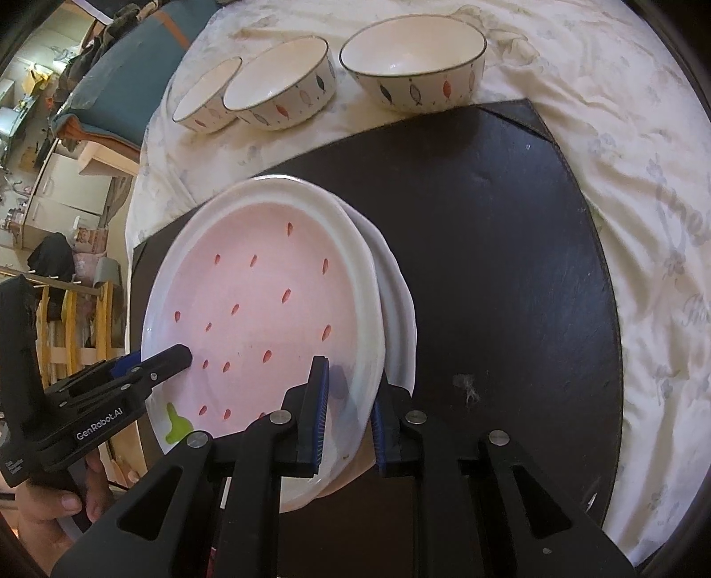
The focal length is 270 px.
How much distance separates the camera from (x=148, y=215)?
0.302 meters

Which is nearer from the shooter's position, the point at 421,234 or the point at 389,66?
the point at 421,234

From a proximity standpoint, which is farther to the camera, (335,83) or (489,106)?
(335,83)

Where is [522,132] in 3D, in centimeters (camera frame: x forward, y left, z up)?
(14.0, -12.9, 11.8)

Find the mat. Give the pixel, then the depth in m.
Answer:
[489,266], 0.143 m

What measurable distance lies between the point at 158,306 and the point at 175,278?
0.028m

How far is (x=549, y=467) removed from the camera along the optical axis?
0.107 m

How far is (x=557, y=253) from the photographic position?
0.414ft

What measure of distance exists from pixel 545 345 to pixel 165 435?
0.838 feet

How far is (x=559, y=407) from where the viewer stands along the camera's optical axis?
4.46 inches

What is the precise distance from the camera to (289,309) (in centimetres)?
15.3

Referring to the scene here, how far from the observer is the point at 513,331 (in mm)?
133

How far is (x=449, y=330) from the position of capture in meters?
0.147

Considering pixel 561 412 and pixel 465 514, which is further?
pixel 561 412

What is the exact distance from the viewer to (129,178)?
4.955 feet

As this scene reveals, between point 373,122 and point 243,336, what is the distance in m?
0.189

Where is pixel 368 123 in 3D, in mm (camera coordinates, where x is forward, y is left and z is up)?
(190, -19, 140)

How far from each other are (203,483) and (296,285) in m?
0.114
